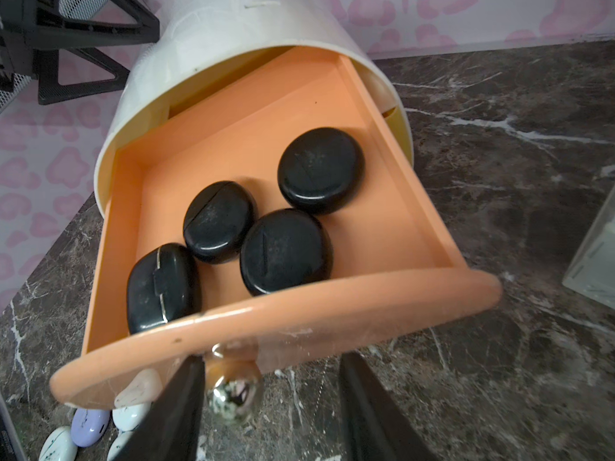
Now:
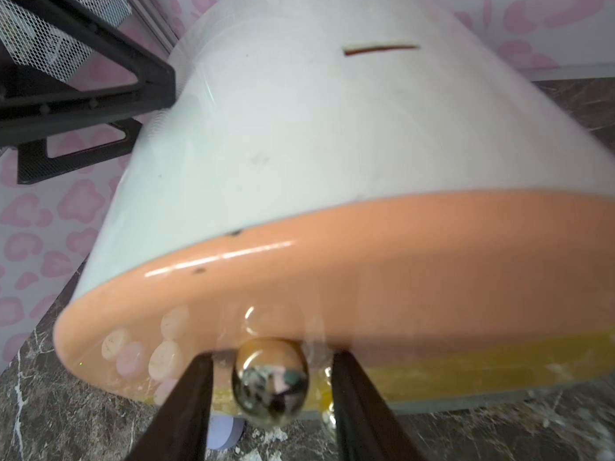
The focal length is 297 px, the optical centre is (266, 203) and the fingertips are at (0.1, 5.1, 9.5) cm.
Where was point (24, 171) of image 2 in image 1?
[44, 91]
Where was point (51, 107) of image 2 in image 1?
[94, 28]
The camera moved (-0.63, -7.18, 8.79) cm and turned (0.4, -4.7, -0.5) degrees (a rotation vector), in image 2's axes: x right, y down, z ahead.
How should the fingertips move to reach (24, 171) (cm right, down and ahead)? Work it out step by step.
In image 1: (44, 91)
Lens distortion: small, but non-square pixels can throw off triangulation
Depth ≈ 18.2 cm
Right of the camera ≈ -14.9 cm
Down from the camera ≈ -1.8 cm
Offset = (right, down, depth) - fingertips = (-14.9, -1.8, 18.2) - (0.1, 5.1, 9.5) = (-15.0, -6.9, 8.7) cm
Is that point where the fingertips would close? no
